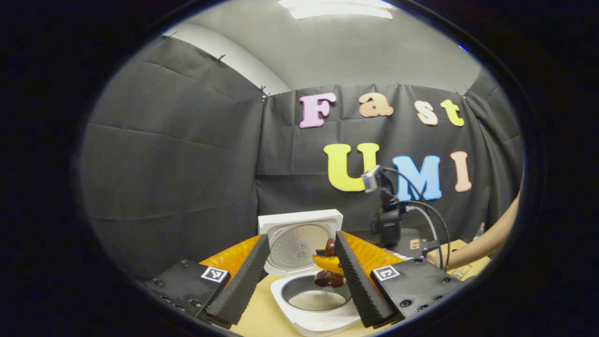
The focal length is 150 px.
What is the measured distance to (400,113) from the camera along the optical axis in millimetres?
827

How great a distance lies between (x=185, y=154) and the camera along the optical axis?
0.591 meters

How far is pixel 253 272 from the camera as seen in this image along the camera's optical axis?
0.085 metres

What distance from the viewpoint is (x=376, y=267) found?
71 millimetres

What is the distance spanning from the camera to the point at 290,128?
110.3 cm

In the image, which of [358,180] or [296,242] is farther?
[358,180]

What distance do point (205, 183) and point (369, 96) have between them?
131.2 cm

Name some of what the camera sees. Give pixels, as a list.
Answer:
- dark-brown wooden spoon (329,277)
- open white rice cooker (314,313)

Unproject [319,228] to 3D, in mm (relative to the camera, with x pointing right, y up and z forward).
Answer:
(59, -194, 404)

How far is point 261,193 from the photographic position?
1044 millimetres

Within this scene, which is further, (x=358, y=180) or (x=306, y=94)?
(x=306, y=94)

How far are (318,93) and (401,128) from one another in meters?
0.737

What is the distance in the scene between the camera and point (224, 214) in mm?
776

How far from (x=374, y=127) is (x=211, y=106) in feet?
3.547

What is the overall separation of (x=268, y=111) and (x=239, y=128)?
375 millimetres

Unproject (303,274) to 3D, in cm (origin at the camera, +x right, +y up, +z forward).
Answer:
(1.1, -40.8, 39.6)

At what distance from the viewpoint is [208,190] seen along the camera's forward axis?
70.8 cm

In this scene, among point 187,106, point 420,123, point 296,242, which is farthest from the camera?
point 420,123
